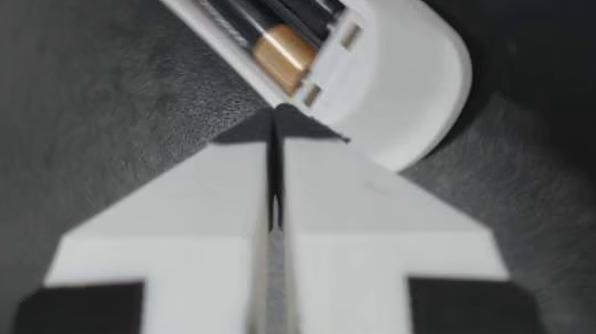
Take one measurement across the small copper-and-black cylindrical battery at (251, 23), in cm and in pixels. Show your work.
Actual size ≈ 1.3 cm
Edge pixels: (235, 40), (267, 8)
Apparent size = sqrt((267 - 235)^2 + (40 - 8)^2) = 45 px
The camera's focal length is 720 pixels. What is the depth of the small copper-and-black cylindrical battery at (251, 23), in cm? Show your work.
Depth = focal length * actual size / apparent size = 720 * 1.3 / 45 = 20.8 cm
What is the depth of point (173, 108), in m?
0.255
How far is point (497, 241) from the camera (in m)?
0.196
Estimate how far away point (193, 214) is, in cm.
7.5
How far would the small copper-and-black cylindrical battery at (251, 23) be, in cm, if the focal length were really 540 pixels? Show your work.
Depth = focal length * actual size / apparent size = 540 * 1.3 / 45 = 15.6 cm
